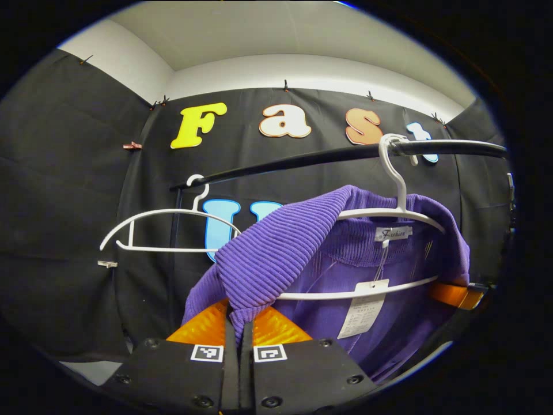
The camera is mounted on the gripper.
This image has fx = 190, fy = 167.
[request] Can you estimate how far the surface at x=191, y=159 is from the surface at x=177, y=195?
[reply] about 40.5 centimeters
[request] How far does the camera sit from the surface at x=163, y=265?
[reply] about 67.1 centimeters
[request] Guess how far the surface at x=177, y=195 is from the lens.
[reply] about 43.4 centimeters
[request] Estimate the distance from the camera to the surface at x=230, y=128.
[reply] about 76.9 centimeters
[request] Report the point-to-point distance between the surface at x=379, y=230 and the surface at x=391, y=226.
[reply] about 1.8 centimeters
[request] What's the distance from my viewpoint to the surface at x=379, y=230?
[reply] about 17.3 centimeters
[request] Tell me how far into the scene the surface at x=216, y=217 sits, measured from the camera.
[reply] about 42.0 centimeters
[request] Can you estimate how far the surface at x=163, y=265 is from the surface at x=230, y=128?
[reply] about 78.2 centimeters
